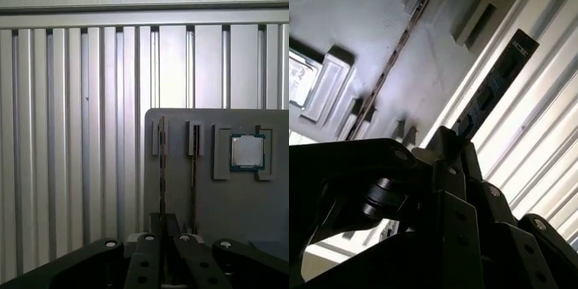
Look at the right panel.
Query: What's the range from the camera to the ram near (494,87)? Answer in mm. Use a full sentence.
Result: The distance from the camera to the ram near (494,87) is 135 millimeters.
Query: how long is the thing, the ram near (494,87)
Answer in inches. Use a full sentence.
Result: The span of the ram near (494,87) along its longest direction is 1.9 inches.
